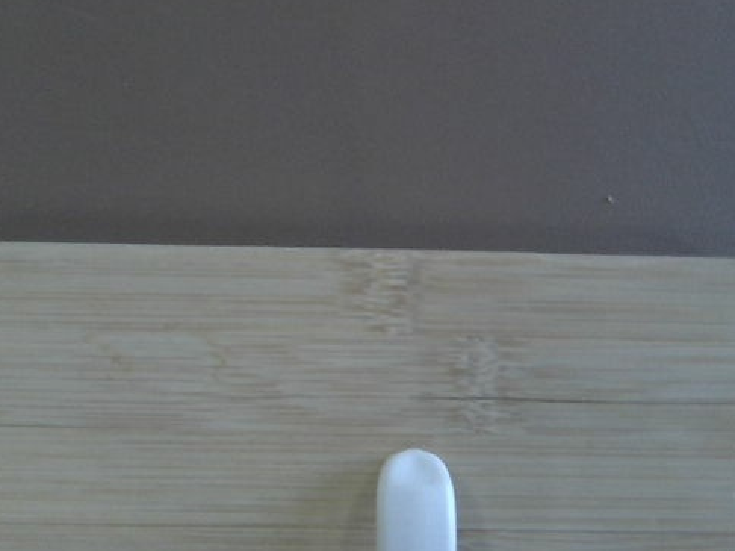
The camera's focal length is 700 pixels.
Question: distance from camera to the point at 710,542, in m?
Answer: Depth: 0.160 m.

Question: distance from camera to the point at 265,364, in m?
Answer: Depth: 0.159 m.

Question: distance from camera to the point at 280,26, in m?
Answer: Depth: 0.176 m.

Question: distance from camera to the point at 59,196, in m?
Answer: Depth: 0.175 m.

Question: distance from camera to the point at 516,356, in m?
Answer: Depth: 0.160 m.

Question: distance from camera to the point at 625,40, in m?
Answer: Depth: 0.176 m.

